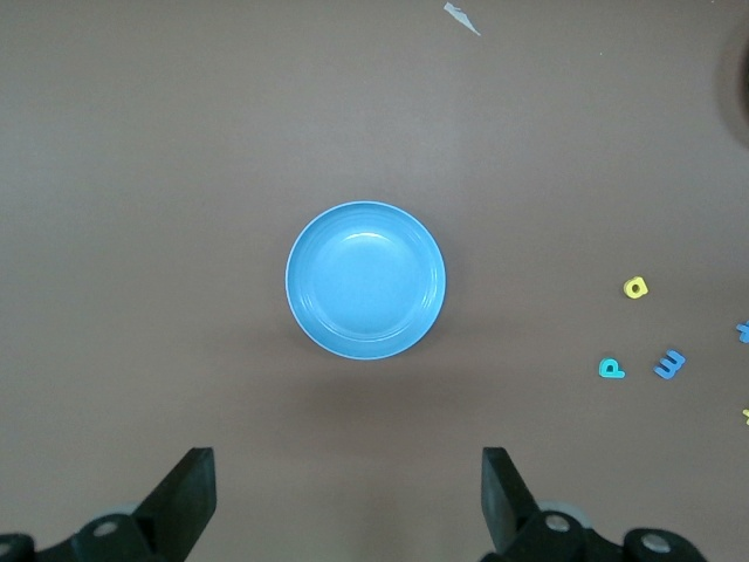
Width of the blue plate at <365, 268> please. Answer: 19.6 cm
